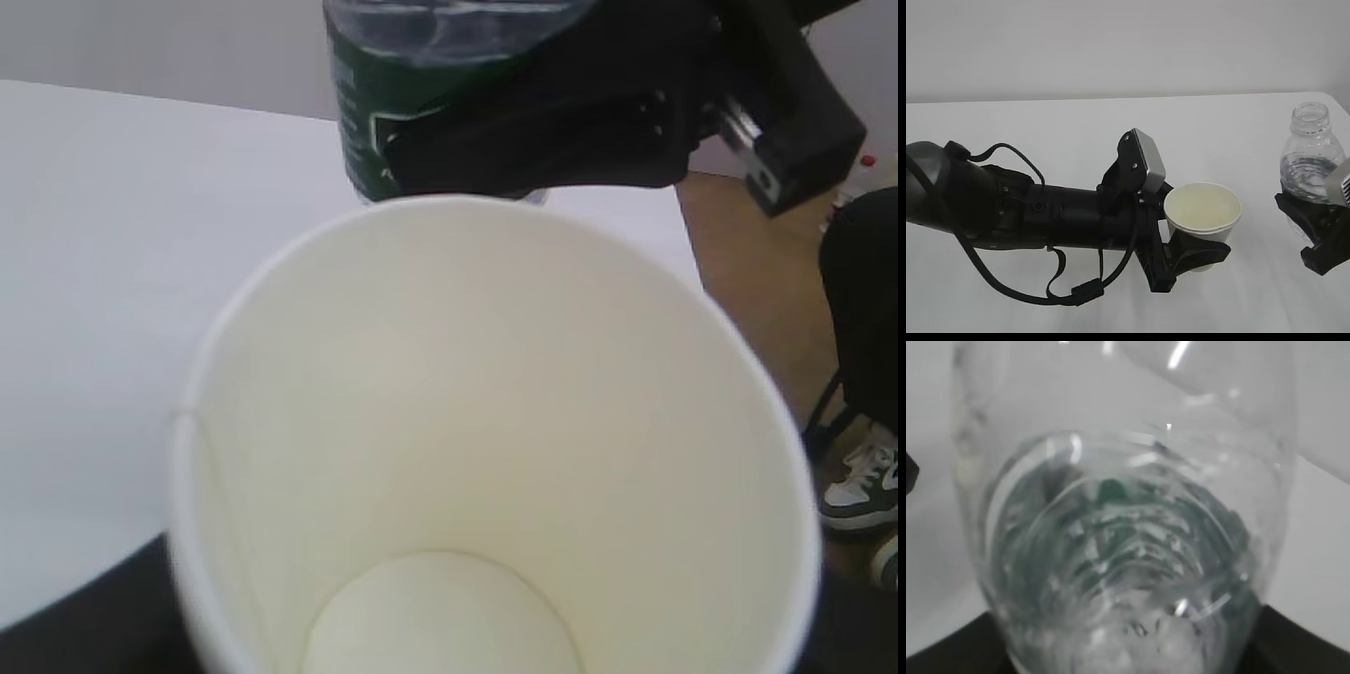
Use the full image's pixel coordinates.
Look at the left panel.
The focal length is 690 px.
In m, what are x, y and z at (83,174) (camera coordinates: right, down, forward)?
(-0.220, -0.084, 0.419)

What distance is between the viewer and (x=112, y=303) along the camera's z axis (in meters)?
0.331

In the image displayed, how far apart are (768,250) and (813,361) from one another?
0.438 metres

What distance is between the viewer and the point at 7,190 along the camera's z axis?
0.398 m

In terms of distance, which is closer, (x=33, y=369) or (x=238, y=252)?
(x=33, y=369)

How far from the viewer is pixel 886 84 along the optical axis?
193.7 centimetres

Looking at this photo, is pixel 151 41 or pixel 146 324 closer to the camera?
pixel 146 324

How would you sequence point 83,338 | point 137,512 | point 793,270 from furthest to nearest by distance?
point 793,270 → point 83,338 → point 137,512

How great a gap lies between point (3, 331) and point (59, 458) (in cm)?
8.7

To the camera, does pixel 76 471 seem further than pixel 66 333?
No

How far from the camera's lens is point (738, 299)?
1666mm

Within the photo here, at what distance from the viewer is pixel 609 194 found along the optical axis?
46.2cm

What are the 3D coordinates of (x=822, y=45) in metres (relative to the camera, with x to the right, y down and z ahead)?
(1.042, -0.748, 1.943)

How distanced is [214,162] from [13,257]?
0.457 feet

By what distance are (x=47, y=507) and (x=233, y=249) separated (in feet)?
0.557

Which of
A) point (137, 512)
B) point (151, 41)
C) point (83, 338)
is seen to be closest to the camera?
point (137, 512)

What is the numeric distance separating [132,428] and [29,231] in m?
0.162

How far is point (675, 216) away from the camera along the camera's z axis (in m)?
0.444

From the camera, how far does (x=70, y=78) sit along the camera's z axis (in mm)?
735

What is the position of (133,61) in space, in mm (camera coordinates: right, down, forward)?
(-363, -291, 802)

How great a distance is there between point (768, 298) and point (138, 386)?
1657 millimetres

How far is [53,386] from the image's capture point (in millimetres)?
285

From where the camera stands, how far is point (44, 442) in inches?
10.35
